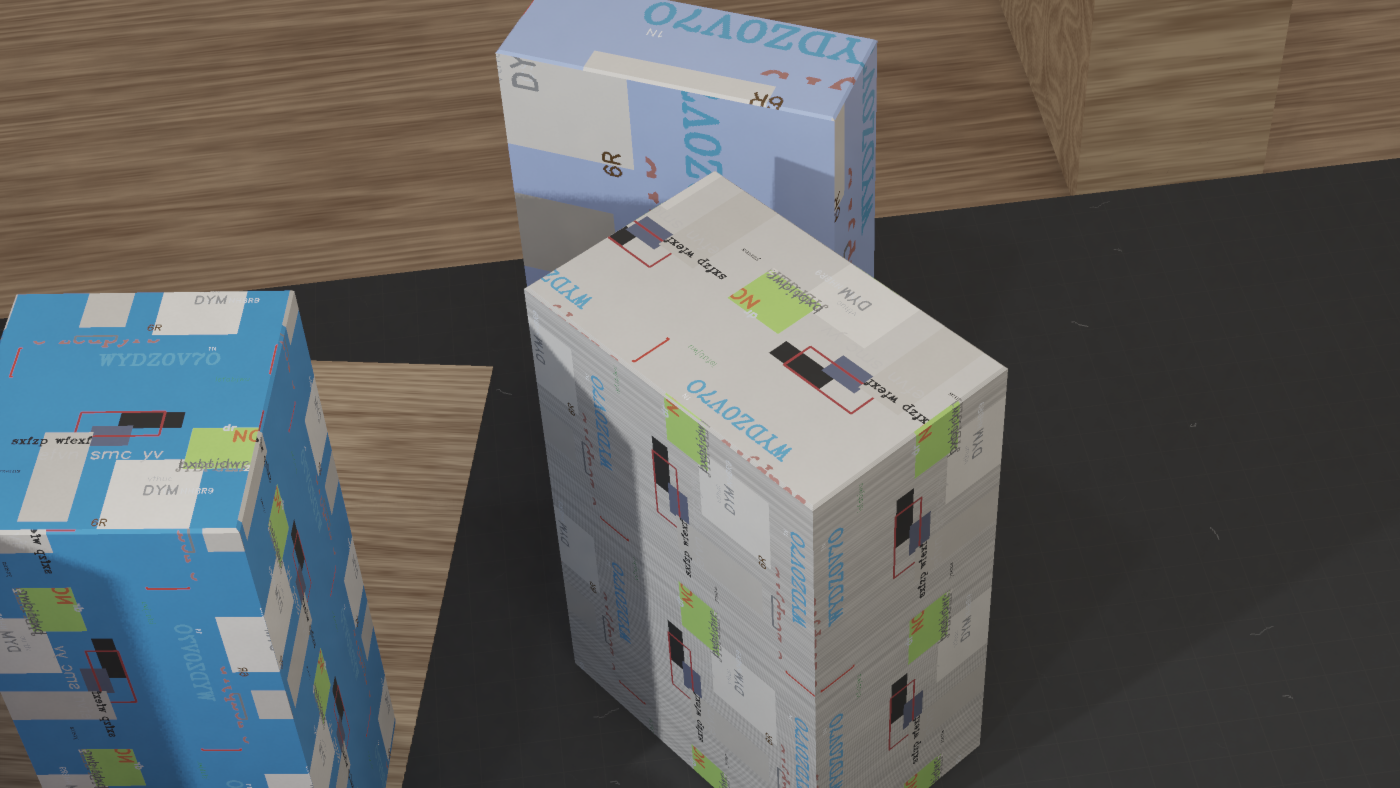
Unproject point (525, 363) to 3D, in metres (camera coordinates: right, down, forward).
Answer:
(-0.060, -0.011, 0.778)

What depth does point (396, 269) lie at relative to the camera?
1.800 metres

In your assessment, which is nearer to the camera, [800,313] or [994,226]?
[800,313]

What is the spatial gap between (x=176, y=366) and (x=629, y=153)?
163mm

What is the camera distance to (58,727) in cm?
54.7

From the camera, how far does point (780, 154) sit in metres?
0.619

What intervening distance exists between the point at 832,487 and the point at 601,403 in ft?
0.261

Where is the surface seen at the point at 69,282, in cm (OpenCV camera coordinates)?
(-50.6, -9.0, 180.7)

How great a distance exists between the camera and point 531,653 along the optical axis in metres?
0.690

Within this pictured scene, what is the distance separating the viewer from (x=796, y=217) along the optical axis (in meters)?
0.633

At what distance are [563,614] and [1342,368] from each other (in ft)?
0.909

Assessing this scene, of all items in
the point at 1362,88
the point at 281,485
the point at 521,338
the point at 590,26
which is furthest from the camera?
the point at 1362,88

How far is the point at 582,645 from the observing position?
0.673m

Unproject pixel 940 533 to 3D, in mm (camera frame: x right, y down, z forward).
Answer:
(61, 35, 568)

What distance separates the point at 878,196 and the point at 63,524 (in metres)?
1.384

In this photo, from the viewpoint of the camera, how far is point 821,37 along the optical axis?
0.629 meters

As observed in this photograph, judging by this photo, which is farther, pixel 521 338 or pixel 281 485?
pixel 521 338

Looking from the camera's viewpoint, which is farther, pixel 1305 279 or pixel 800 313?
pixel 1305 279

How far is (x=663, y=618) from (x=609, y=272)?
0.101 metres

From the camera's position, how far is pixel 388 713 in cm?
66.1

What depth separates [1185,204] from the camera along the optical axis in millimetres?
821

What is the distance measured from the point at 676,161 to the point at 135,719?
21.5 cm

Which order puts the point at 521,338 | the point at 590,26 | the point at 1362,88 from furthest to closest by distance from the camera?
1. the point at 1362,88
2. the point at 521,338
3. the point at 590,26
